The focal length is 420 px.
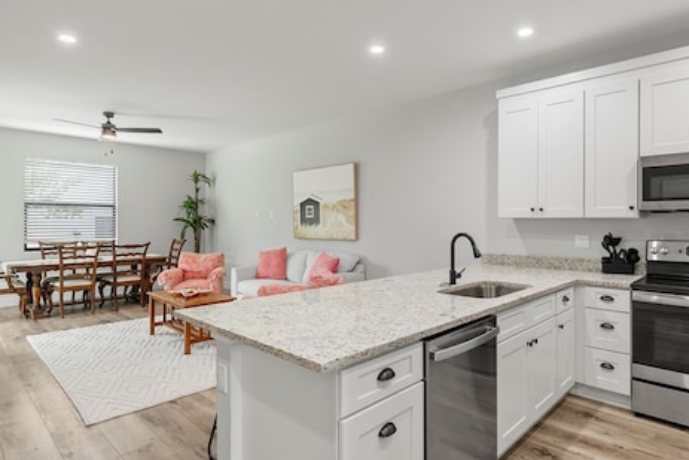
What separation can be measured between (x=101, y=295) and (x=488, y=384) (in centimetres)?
626

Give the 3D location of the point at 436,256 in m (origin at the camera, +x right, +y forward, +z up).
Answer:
(0.98, 4.36, -0.28)

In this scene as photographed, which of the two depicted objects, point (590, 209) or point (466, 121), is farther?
point (466, 121)

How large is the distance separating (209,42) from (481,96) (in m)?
2.44

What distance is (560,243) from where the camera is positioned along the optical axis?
3.47 meters

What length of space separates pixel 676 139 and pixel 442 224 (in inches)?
83.4

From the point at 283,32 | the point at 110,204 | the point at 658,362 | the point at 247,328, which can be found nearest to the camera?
the point at 247,328

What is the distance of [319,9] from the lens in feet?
8.77

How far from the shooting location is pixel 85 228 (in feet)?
23.7

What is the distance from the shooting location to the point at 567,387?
9.25 ft

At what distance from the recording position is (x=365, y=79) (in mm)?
3976

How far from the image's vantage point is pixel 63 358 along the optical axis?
13.8 ft

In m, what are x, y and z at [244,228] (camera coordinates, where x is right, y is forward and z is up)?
(-1.68, 7.38, 0.03)

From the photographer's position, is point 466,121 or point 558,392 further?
point 466,121

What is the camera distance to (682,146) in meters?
2.61

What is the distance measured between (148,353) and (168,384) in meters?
0.95

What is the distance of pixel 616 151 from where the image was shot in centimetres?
290

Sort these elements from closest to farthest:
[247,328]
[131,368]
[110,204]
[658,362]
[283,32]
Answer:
[247,328] < [658,362] < [283,32] < [131,368] < [110,204]

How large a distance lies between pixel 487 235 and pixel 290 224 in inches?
129

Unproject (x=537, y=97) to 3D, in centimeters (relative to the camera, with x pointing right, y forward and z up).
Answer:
(156, 327, 106)

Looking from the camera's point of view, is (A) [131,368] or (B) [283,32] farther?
(A) [131,368]

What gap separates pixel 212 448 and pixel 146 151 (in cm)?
645

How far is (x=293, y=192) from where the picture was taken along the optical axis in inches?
246
